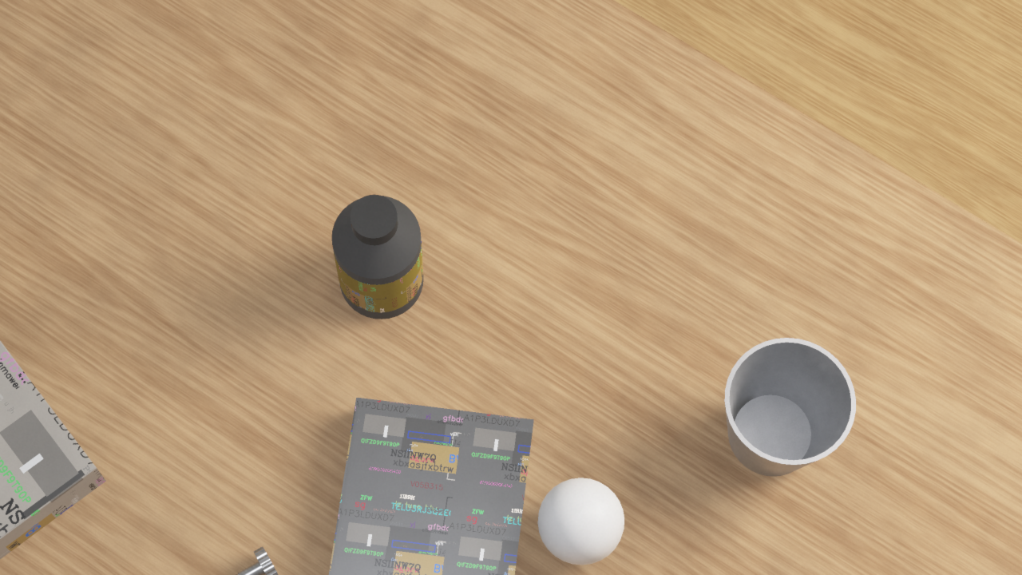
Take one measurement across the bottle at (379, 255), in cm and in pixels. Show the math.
True size ≈ 5.7 cm
Endpoints: (335, 260), (422, 252)
Size in the image = √((422 − 335)² + (260 − 252)²) = 87 px
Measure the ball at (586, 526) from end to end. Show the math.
True size ≈ 5.6 cm
Endpoints: (550, 490), (611, 551)
Size in the image = √((611 − 550)² + (551 − 490)²) = 86 px
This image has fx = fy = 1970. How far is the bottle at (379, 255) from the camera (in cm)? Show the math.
Distance = focal length × true size / size in the image = 1970 × 5.7 / 87 = 129.1 cm
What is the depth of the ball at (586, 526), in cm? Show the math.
Distance = focal length × true size / size in the image = 1970 × 5.6 / 86 = 128.3 cm
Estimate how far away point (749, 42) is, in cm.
243.4
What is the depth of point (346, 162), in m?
1.404
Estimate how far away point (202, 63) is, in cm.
142.7
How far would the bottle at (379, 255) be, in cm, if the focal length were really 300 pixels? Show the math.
Distance = focal length × true size / size in the image = 300 × 5.7 / 87 = 19.7 cm
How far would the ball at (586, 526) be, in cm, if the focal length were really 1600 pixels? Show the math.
Distance = focal length × true size / size in the image = 1600 × 5.6 / 86 = 104.2 cm
